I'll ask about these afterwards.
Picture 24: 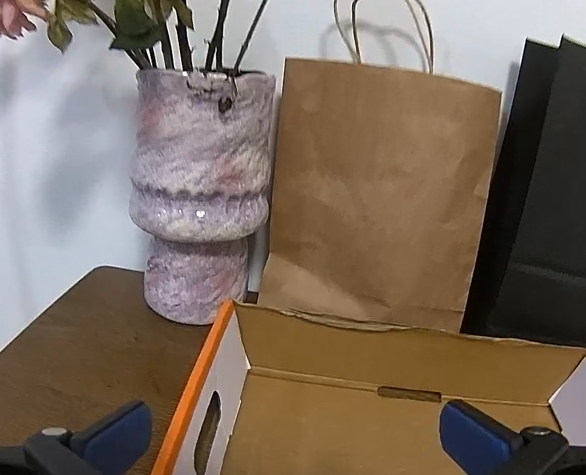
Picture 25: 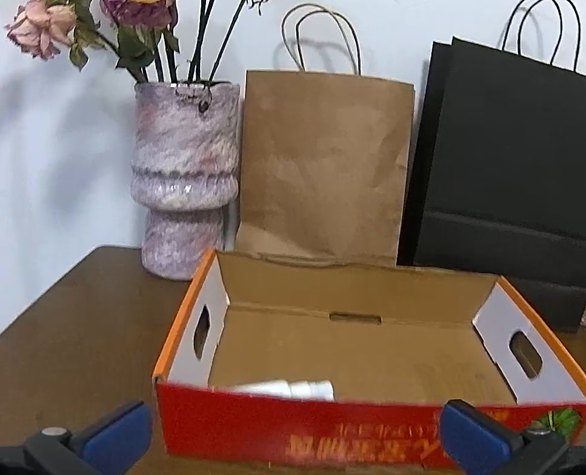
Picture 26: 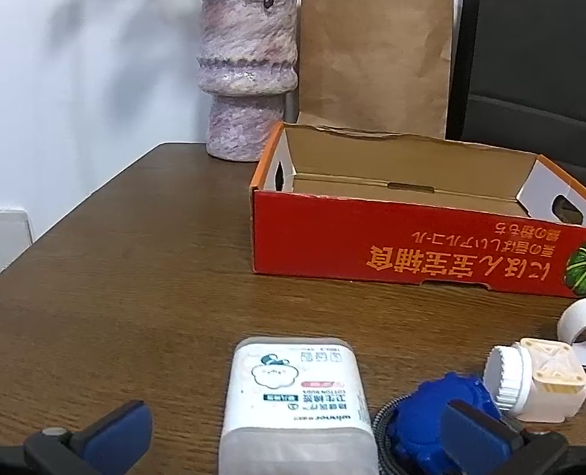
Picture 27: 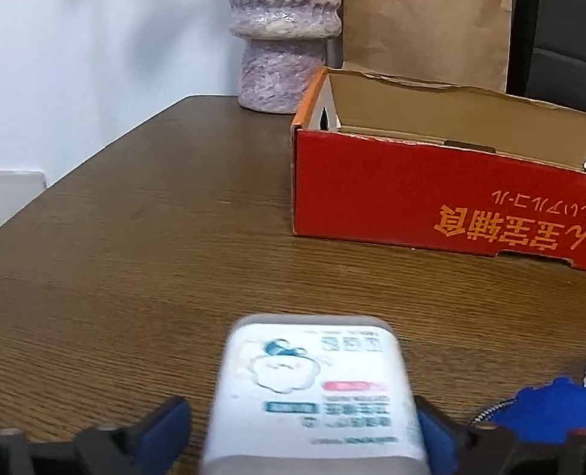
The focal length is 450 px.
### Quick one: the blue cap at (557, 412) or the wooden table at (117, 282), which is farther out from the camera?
The wooden table

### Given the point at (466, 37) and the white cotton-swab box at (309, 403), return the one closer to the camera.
The white cotton-swab box at (309, 403)

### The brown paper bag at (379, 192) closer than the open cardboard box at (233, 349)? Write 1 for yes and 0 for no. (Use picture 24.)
0

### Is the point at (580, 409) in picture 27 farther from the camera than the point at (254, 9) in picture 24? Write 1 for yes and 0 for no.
0

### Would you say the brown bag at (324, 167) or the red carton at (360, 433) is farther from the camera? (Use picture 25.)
The brown bag

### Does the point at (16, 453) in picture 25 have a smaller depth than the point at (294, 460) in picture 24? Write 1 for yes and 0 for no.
1

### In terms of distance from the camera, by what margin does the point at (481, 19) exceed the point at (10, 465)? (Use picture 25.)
44.0 cm

